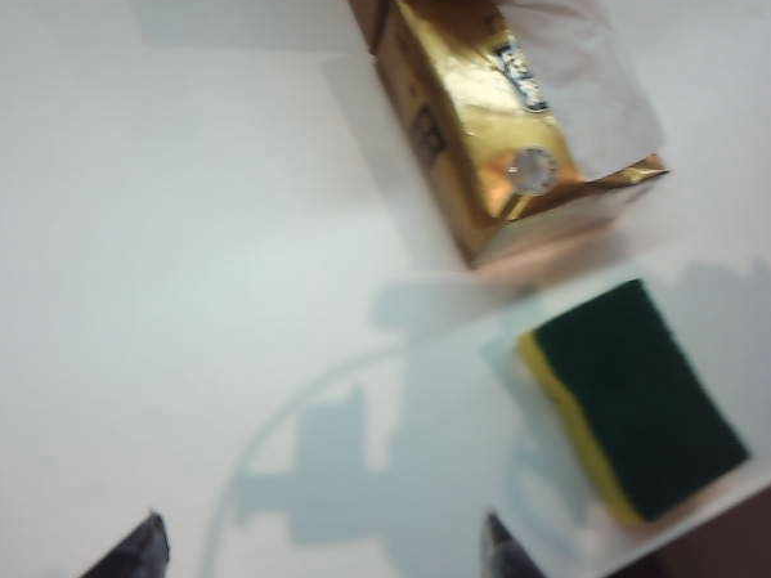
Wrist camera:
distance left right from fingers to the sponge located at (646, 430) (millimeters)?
Right: 136 millimeters

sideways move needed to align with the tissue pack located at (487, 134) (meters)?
Right: 0.059 meters

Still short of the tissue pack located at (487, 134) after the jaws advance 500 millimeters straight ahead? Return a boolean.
False

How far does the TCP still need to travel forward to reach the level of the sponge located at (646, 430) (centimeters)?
15.3 centimeters

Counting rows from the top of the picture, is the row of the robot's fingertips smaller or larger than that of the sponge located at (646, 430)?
Larger

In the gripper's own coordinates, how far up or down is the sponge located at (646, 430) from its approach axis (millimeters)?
Down: 111 millimeters

